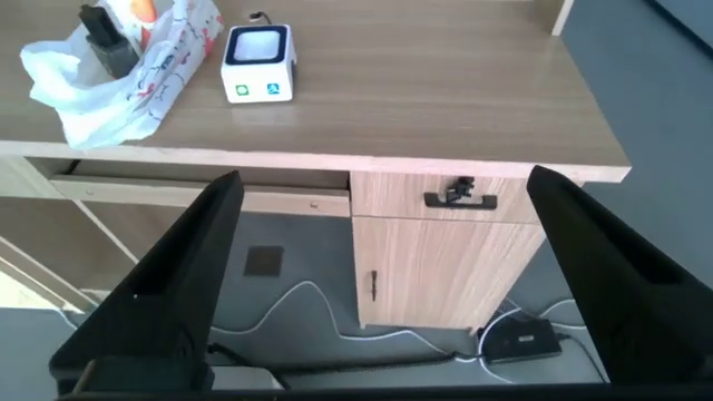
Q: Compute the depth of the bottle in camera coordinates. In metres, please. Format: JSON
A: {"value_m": null}
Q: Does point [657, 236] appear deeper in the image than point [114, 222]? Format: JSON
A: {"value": true}
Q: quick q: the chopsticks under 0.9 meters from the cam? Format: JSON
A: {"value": null}
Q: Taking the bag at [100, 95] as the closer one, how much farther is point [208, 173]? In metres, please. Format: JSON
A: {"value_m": 0.078}
